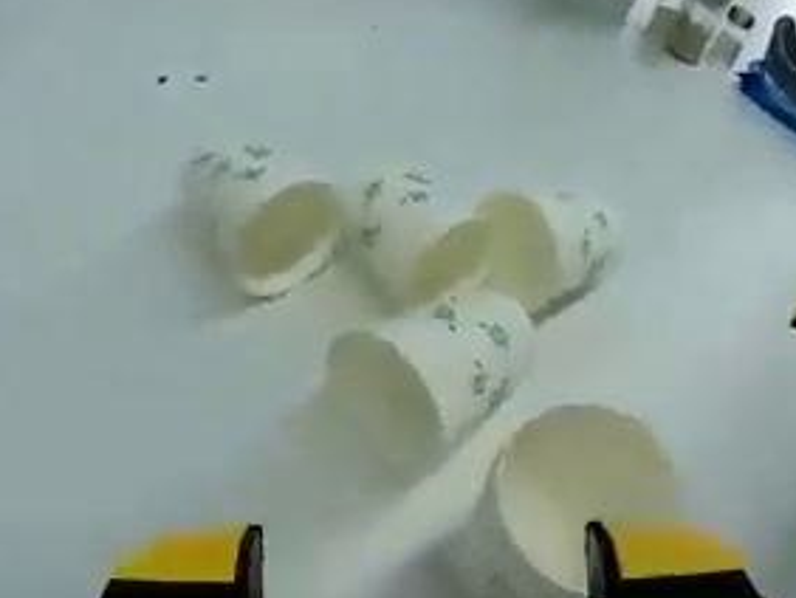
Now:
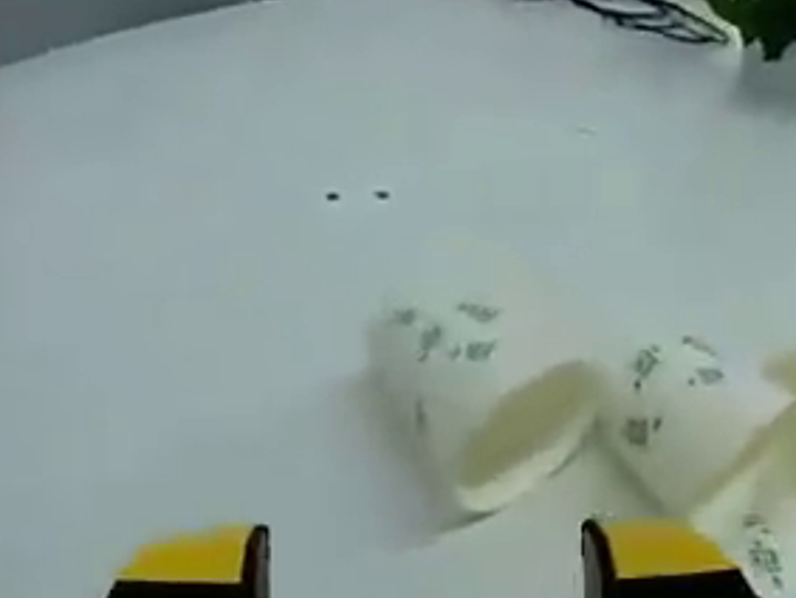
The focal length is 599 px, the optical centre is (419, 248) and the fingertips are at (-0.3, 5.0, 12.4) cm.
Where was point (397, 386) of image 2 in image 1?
[199, 212]
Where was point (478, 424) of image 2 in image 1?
[250, 222]
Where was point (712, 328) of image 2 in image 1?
[435, 172]
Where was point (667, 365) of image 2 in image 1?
[387, 190]
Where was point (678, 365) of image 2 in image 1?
[395, 190]
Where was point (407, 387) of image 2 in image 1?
[205, 211]
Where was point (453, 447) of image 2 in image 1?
[235, 243]
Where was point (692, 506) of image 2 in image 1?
[406, 290]
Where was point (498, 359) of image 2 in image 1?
[263, 179]
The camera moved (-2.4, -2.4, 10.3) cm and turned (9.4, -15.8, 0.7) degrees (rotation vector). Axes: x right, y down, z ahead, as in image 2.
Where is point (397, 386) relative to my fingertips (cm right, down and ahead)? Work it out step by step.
In image 1: (199, 212)
Lens distortion: too large to triangulate
Estimated depth ≈ 24.0 cm
Right of the camera = (x - centre x) * depth / focal length = (397 - 419) * 24.0 / 599 = -0.9 cm
Down from the camera = (y - centre y) * depth / focal length = (386 - 248) * 24.0 / 599 = 5.5 cm
From the fingertips = (right, down, depth) - fingertips = (-0.9, 5.5, 24.0) - (-0.3, 5.0, 12.4) = (-0.6, 0.5, 11.6) cm
Between the fingers? no
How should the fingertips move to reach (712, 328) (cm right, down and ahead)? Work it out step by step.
In image 1: (435, 172)
Lens distortion: too large to triangulate
Estimated depth ≈ 31.5 cm
Right of the camera ≈ 17.0 cm
Down from the camera ≈ 4.6 cm
From the fingertips = (right, down, depth) - fingertips = (17.0, 4.6, 31.5) - (-0.3, 5.0, 12.4) = (17.3, -0.4, 19.1) cm
Between the fingers? no
